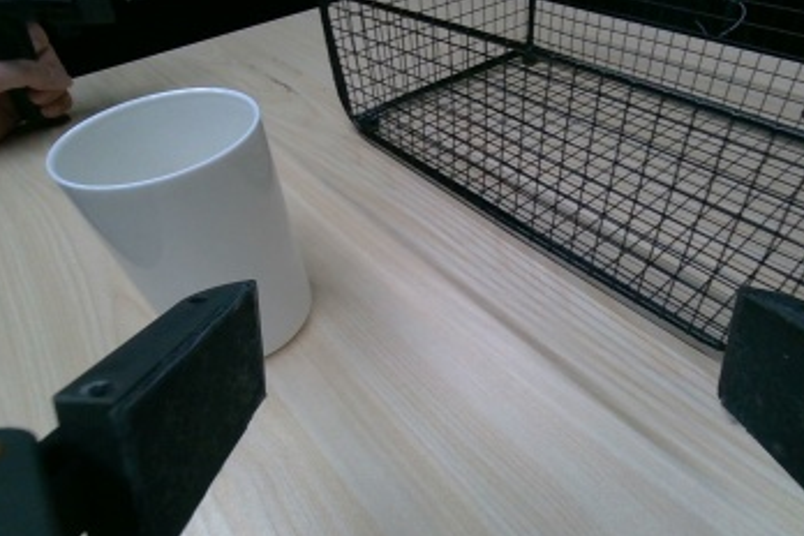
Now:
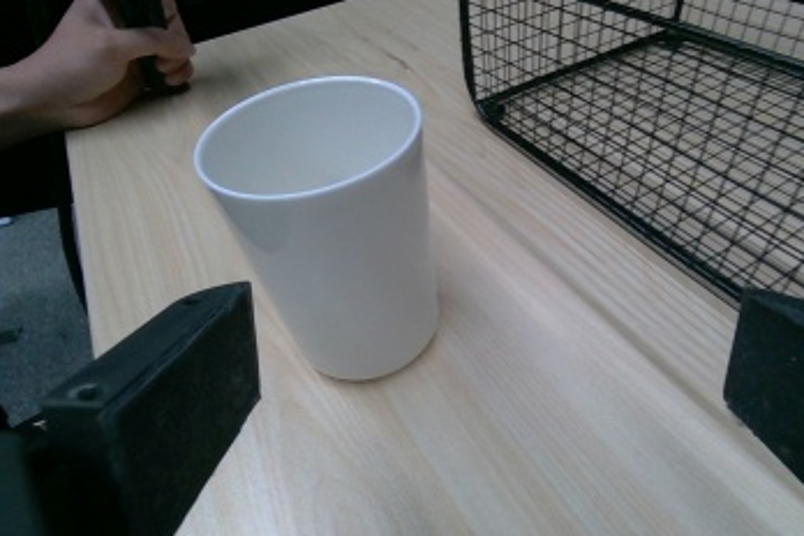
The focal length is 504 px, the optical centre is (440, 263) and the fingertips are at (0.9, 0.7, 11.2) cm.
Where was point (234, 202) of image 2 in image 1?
[86, 197]
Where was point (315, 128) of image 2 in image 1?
[175, 135]
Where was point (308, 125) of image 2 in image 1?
[168, 133]
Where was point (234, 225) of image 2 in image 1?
[98, 232]
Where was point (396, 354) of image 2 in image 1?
[271, 337]
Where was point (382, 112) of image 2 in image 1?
[230, 116]
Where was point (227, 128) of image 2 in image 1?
[83, 136]
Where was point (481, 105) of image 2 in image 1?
[357, 119]
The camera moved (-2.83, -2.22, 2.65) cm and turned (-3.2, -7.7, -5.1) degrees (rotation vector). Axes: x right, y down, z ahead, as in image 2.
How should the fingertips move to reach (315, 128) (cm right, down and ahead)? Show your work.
Match in image 1: (175, 135)
Lens distortion: small
Corrected for the turn = (175, 135) rotated by (3.2, 7.7, 5.1) degrees = (265, 93)
Disparity in x = 265 - 315 = -50 px
Pixels from centre = 265 - 440 = -175 px
Depth = (focal length × move right - pixels from centre × move ahead) / disparity = (504 × (-2.83) - (-175) × 2.65) / (-50) = (-1426.32 - (-463.75)) / (-50) = -962.57 / (-50) = 19.3 cm
Right of the camera = (x - centre x) × depth / focal length = (315 - 440) × 19.3 / 504 = -4.8 cm
Down from the camera = (y - centre y) × depth / focal length = (128 - 263) × 19.3 / 504 = -5.2 cm
Offset = (right, down, depth) - fingertips = (-4.8, -5.2, 19.3) - (0.9, 0.7, 11.2) = (-5.7, -5.9, 8.1) cm
Would closing now pinch that exact spot? no
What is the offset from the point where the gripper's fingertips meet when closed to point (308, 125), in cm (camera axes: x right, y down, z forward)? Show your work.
Match in image 1: (168, 133)
Lens distortion: small
Corrected for the turn = (168, 133) rotated by (3.2, 7.7, 5.1) degrees = (259, 91)
Disparity in x = 259 - 308 = -49 px
Pixels from centre = 259 - 440 = -181 px
Depth = (focal length × move right - pixels from centre × move ahead) / disparity = (504 × (-2.83) - (-181) × 2.65) / (-49) = (-1426.32 - (-479.65)) / (-49) = -946.67 / (-49) = 19.3 cm
Right of the camera = (x - centre x) × depth / focal length = (308 - 440) × 19.3 / 504 = -5.1 cm
Down from the camera = (y - centre y) × depth / focal length = (125 - 263) × 19.3 / 504 = -5.3 cm
Offset = (right, down, depth) - fingertips = (-5.1, -5.3, 19.3) - (0.9, 0.7, 11.2) = (-6.0, -6.0, 8.1) cm
Would closing now pinch that exact spot? no
